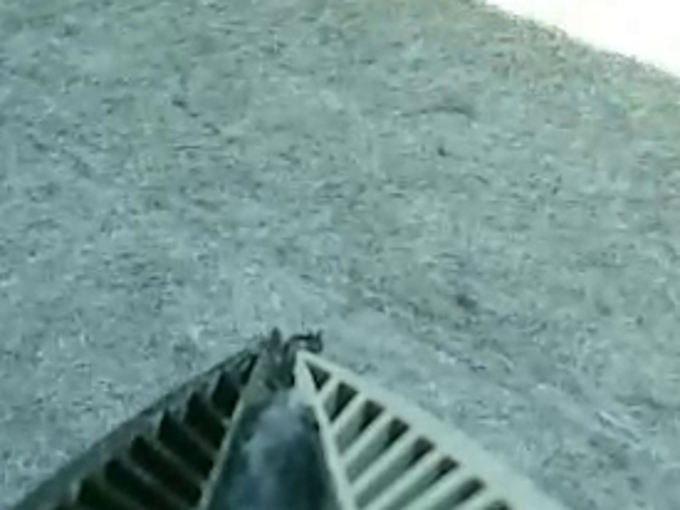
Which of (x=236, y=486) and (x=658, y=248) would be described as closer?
(x=236, y=486)

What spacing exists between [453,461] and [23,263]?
175 mm

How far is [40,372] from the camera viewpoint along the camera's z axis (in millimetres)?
241

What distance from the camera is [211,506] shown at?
4.26 inches

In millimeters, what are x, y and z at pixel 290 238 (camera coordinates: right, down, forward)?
(-12, -4, 263)

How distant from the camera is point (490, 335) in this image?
0.795 feet

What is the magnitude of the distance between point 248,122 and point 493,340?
0.302 ft

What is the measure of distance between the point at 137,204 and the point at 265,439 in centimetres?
16.1

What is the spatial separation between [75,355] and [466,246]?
0.091 m

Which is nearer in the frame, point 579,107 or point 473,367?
point 473,367

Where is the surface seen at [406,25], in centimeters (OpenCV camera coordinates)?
(1.9, -6.5, 31.4)

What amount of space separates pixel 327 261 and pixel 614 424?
0.241 ft

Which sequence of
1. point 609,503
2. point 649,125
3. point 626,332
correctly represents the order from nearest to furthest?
point 609,503 → point 626,332 → point 649,125

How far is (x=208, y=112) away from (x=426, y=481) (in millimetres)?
199

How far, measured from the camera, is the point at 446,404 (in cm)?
23.2

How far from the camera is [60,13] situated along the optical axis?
324mm

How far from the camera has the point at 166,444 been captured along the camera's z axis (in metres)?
0.120

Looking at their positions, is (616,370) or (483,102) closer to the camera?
(616,370)

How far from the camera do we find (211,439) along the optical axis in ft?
0.398

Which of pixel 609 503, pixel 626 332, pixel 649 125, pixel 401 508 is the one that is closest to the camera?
pixel 401 508

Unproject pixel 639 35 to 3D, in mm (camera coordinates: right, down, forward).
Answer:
(83, -61, 307)

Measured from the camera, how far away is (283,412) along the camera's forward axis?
0.125 meters

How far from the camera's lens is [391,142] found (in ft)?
0.930
